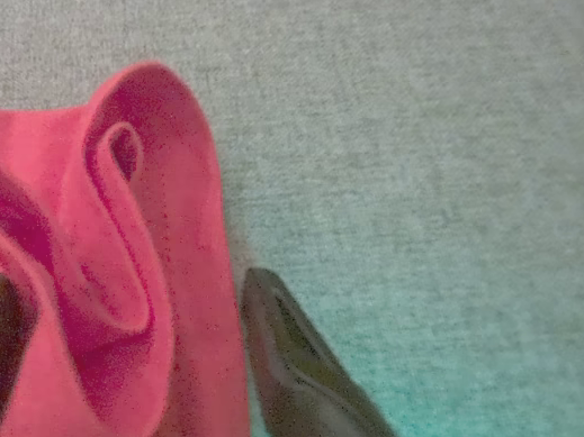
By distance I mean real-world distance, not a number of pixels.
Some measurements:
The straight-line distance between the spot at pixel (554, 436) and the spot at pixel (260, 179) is 6.6 cm.
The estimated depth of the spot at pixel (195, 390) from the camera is 9.1 cm.
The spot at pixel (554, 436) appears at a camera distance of 10.2 cm.
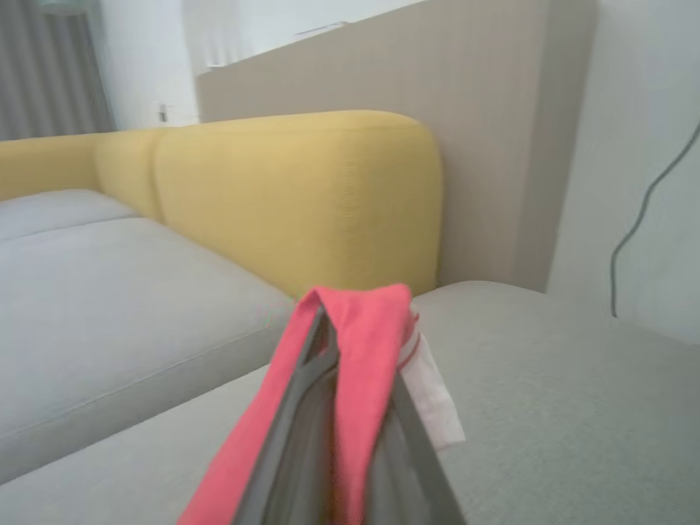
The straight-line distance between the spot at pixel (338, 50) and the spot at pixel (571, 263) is 82.2 cm.
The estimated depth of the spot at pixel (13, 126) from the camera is 264.6 cm.
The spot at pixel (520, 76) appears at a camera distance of 65.9 cm.
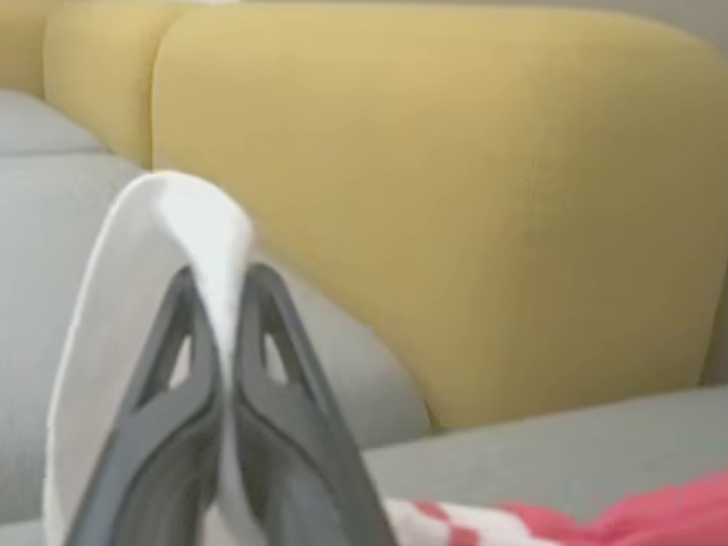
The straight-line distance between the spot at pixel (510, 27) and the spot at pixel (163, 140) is 94.3 cm.
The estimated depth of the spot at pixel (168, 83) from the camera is 150.3 cm.
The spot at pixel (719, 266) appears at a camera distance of 89.5 cm.
